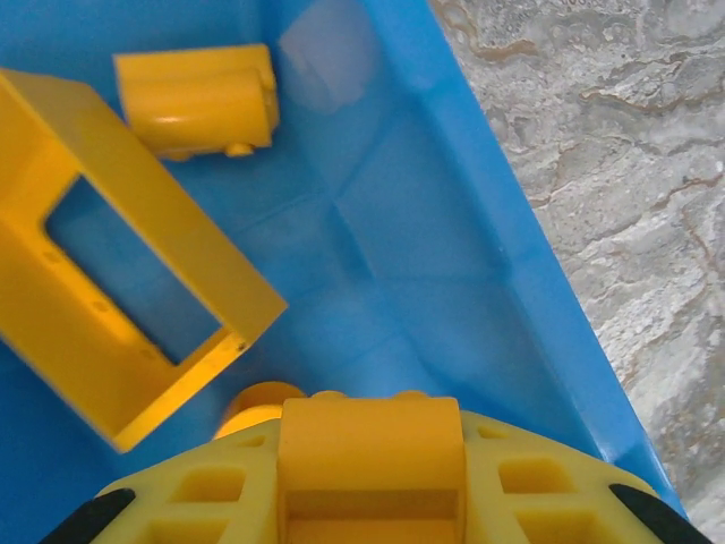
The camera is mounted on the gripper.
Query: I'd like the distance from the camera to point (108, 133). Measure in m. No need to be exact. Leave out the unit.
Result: 0.13
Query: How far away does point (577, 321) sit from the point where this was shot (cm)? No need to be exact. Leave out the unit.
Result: 9
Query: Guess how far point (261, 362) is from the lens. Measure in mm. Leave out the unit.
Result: 178
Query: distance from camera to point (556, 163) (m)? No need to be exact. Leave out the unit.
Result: 0.20
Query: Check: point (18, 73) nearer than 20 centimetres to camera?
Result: Yes
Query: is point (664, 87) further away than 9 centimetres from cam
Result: Yes
